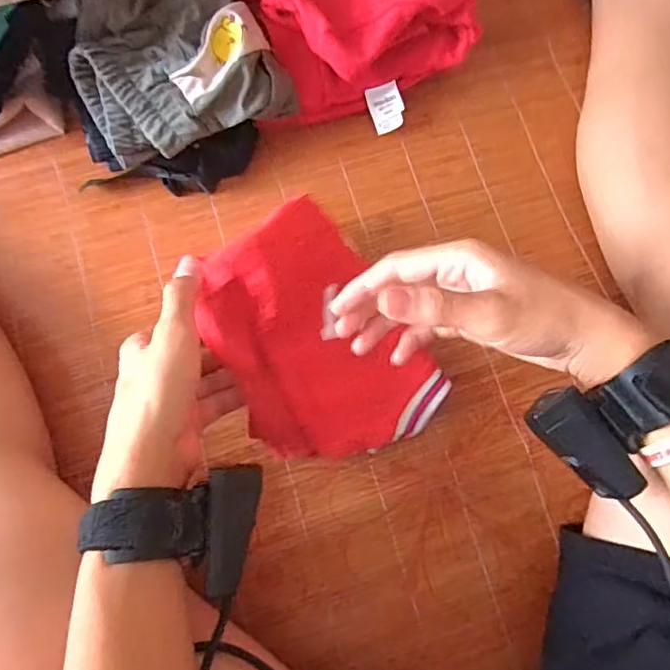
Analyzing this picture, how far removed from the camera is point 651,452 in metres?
0.314

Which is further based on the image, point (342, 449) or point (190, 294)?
point (342, 449)

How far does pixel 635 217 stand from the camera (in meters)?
0.429

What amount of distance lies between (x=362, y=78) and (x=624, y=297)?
0.294 m

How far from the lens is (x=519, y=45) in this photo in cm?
56.0

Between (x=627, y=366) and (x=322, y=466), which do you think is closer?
(x=627, y=366)

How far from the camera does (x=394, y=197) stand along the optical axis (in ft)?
1.651

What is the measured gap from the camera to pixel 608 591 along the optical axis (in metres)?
0.351

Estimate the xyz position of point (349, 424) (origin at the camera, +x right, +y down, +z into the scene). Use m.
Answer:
(0.011, 0.066, 0.421)

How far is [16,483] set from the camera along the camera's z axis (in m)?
0.362

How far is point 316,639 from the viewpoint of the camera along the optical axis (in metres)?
0.423

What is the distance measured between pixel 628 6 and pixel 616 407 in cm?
41.5

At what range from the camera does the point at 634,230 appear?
0.428 m

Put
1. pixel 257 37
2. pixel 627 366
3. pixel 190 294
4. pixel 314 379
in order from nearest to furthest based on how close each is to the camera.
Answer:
pixel 627 366 → pixel 190 294 → pixel 314 379 → pixel 257 37

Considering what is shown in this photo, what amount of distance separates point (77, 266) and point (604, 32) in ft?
1.725

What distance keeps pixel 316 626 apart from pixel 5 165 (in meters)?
0.467

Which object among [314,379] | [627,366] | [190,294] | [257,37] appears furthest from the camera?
[257,37]

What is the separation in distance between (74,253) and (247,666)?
0.347 meters

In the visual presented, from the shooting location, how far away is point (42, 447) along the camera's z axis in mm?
407

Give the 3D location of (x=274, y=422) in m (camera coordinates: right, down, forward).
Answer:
(-0.042, 0.062, 0.406)

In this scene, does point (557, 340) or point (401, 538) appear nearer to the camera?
point (557, 340)

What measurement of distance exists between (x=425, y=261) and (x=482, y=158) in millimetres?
232

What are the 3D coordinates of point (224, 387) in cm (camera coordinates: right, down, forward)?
(-8.2, 3.9, 42.8)
